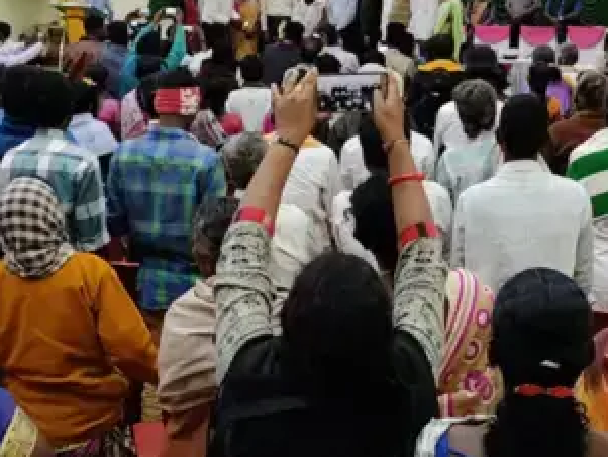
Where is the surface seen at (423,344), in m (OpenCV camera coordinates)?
(0.18, 0.17, 1.39)

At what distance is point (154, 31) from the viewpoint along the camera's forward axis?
801 centimetres

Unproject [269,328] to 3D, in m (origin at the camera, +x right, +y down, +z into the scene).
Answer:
(-0.05, 0.15, 1.43)

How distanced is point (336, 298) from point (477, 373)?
2.50 feet

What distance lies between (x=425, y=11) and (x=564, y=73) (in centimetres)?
509

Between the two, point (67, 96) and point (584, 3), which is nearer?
point (67, 96)

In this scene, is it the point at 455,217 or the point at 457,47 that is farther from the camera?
the point at 457,47

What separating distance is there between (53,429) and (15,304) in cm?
32

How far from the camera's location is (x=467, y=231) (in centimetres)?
259

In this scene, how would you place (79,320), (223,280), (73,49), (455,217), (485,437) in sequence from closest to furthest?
(485,437) < (223,280) < (79,320) < (455,217) < (73,49)

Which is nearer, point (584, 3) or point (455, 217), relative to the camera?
point (455, 217)

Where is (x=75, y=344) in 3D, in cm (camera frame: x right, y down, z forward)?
(-54, 27, 224)

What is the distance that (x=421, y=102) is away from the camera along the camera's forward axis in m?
5.16

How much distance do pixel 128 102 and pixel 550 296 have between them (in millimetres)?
4182

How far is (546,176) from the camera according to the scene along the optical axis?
254cm

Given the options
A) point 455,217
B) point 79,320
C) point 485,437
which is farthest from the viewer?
point 455,217

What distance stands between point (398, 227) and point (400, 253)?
0.07 metres

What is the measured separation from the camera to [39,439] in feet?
5.01

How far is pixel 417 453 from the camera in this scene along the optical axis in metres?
1.29

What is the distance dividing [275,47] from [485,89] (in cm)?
403

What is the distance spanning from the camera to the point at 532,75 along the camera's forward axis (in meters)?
5.18

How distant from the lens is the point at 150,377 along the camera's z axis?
2.28m

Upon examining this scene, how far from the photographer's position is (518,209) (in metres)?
2.50
